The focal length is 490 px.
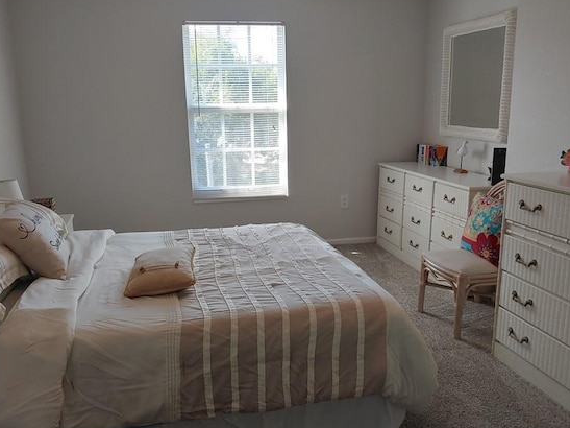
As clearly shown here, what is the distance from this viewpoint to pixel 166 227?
441 cm

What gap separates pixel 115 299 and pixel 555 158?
242cm

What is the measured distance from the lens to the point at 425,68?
4607mm

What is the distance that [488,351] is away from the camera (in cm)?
272

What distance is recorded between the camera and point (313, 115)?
448 centimetres

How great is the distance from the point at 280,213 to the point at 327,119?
0.96 metres

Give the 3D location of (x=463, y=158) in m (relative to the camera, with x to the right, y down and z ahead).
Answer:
(1.45, -0.46, 4.07)

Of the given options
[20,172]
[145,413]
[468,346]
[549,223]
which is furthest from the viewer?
[20,172]

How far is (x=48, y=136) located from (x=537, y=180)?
361 centimetres

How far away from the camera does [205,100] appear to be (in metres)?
4.26

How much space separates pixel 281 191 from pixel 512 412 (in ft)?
9.23

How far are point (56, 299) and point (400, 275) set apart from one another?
272 centimetres

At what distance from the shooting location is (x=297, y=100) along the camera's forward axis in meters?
4.42

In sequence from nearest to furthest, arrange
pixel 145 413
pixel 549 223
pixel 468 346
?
1. pixel 145 413
2. pixel 549 223
3. pixel 468 346

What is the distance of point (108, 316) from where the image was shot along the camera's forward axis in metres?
1.81

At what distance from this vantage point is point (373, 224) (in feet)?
15.8

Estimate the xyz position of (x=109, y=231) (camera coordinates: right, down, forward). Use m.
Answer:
(-1.07, 0.10, 2.99)

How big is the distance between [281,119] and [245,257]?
2.21 meters

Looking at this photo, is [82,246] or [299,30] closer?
[82,246]

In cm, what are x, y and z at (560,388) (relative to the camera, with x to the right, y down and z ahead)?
(123, 78, 224)

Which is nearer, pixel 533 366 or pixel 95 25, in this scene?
pixel 533 366

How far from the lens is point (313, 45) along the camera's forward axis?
14.3ft

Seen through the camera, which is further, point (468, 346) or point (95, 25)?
point (95, 25)
